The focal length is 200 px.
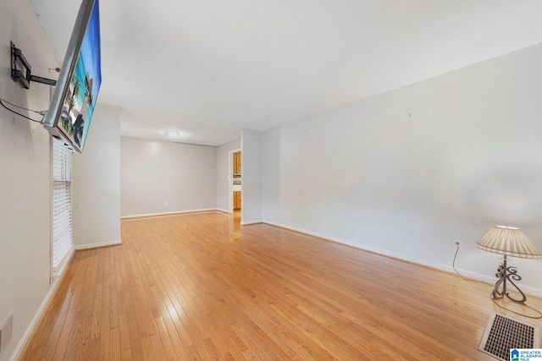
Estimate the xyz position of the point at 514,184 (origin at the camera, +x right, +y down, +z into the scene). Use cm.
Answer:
(266, 5, 222)

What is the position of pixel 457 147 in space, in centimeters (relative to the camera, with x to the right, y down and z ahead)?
(238, -42, 259)

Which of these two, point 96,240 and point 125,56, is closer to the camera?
point 125,56

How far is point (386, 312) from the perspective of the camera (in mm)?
1851

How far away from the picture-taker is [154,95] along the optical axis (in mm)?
3330

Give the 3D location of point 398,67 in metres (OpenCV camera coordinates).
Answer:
(1.58, -1.41, 2.53)

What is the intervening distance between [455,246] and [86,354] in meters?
3.81

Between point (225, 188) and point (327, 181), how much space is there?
449 centimetres

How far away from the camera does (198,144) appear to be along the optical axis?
765 cm

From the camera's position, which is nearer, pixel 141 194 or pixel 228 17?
pixel 228 17

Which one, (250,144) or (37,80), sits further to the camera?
(250,144)

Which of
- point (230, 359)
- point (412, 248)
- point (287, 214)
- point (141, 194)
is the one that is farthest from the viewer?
point (141, 194)

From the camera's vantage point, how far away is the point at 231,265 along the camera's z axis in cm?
284

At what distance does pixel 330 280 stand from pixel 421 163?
6.80ft

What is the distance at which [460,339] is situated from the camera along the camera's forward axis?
153 centimetres

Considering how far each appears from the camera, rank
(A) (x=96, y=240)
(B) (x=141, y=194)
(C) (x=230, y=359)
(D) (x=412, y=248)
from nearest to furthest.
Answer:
(C) (x=230, y=359)
(D) (x=412, y=248)
(A) (x=96, y=240)
(B) (x=141, y=194)

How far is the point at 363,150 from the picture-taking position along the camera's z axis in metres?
3.55

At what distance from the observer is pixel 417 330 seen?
163 centimetres

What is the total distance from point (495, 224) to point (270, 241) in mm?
3161

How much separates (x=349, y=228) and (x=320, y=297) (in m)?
1.94

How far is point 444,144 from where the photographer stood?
8.83 feet

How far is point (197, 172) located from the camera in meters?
7.68

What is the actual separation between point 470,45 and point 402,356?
296 cm
